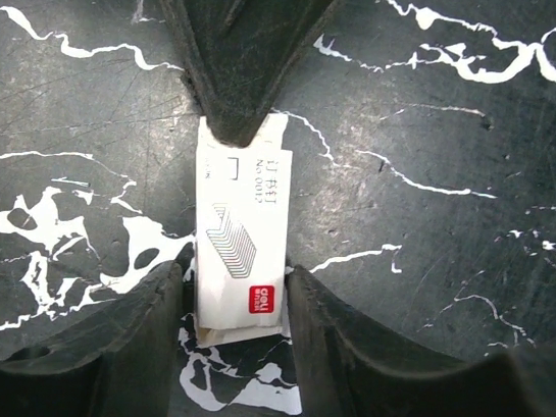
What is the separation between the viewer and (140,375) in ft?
0.304

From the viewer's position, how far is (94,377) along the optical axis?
0.210 feet

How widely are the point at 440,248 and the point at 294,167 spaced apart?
60mm

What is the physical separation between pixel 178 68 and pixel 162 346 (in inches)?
3.49

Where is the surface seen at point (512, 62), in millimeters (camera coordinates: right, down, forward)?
(82, -51, 163)

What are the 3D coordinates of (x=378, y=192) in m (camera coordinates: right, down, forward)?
(0.035, -0.006, 0.158)

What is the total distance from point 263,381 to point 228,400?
0.047 feet

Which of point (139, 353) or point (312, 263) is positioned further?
point (312, 263)

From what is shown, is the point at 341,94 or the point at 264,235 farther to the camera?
the point at 341,94

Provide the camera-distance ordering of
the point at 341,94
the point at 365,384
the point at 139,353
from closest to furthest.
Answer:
the point at 365,384
the point at 139,353
the point at 341,94

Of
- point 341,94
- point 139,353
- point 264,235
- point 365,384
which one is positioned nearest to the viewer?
point 365,384

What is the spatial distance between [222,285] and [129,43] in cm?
8.5

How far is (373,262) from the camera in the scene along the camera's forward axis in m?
0.159

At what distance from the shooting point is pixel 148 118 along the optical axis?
0.145 m

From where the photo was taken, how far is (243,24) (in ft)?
0.370

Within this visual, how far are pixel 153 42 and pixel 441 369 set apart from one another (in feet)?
0.421

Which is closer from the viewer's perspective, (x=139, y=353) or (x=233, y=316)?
(x=139, y=353)

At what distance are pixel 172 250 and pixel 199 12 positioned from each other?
0.076m

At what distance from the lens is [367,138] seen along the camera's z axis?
0.514 feet

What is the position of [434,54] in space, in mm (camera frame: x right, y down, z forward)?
(54, -53, 159)

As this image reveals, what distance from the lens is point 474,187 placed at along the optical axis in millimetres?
164

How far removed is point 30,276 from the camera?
141mm

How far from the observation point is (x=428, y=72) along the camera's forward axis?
15.9 centimetres
